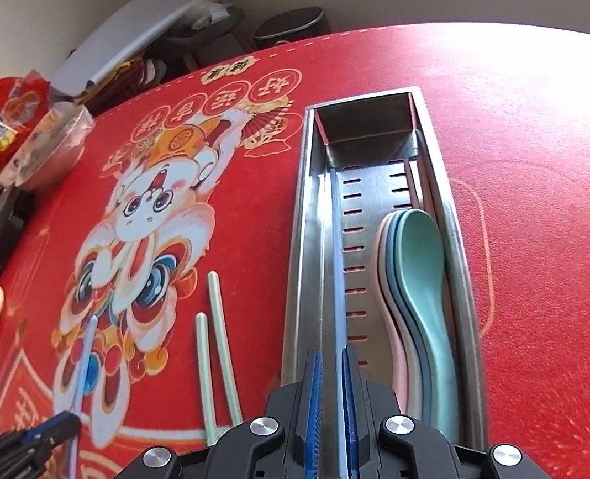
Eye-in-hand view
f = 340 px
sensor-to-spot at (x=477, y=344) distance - 13.3 cm
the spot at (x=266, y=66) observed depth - 45.6 cm
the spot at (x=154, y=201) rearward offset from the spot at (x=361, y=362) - 16.9 cm
